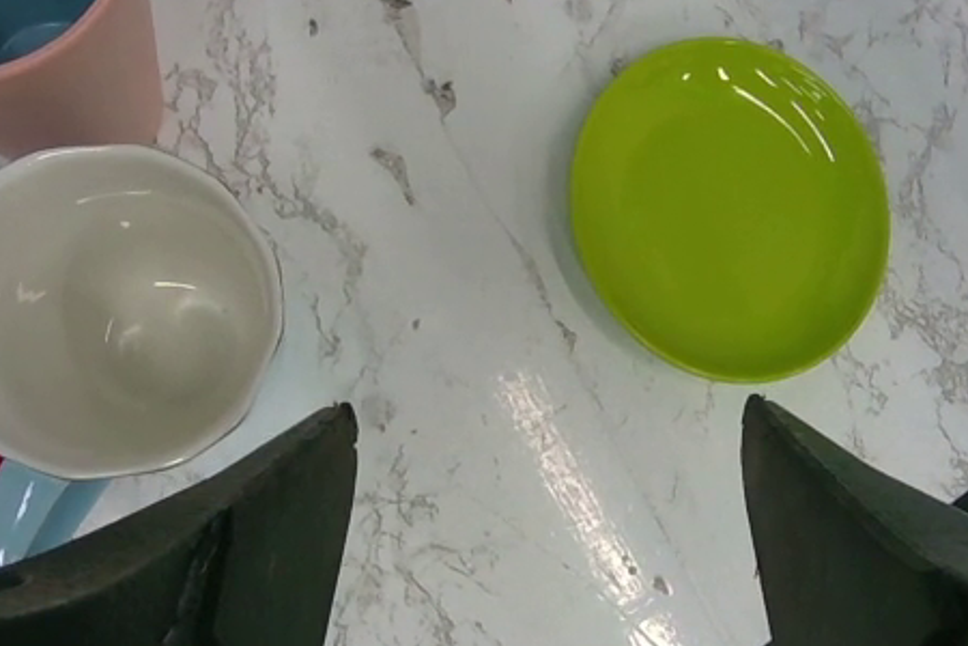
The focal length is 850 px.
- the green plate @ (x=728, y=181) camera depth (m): 0.374
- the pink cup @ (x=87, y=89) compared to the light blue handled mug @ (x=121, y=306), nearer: pink cup
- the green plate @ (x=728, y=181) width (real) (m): 0.149
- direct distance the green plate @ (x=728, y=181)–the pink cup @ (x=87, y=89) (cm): 25.1
